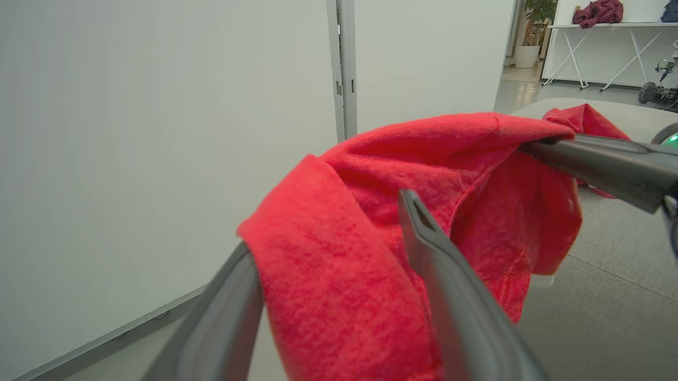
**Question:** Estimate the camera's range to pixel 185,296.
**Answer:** Roughly 0.601 meters.

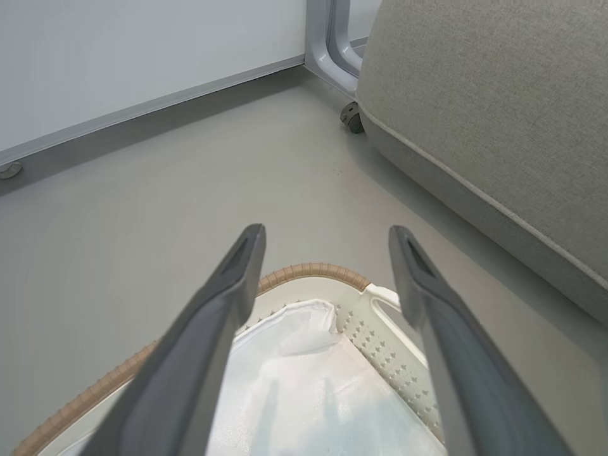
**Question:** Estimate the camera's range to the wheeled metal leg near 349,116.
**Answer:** Roughly 0.583 meters.

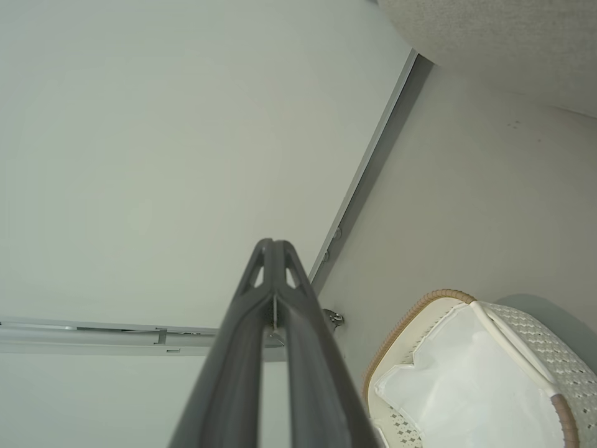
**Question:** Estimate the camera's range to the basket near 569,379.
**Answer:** Roughly 0.315 meters.

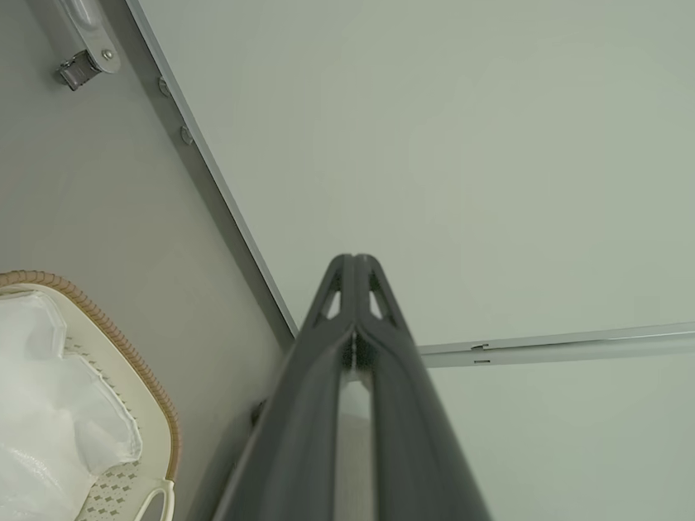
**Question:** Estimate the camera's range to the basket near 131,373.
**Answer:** Roughly 0.428 meters.

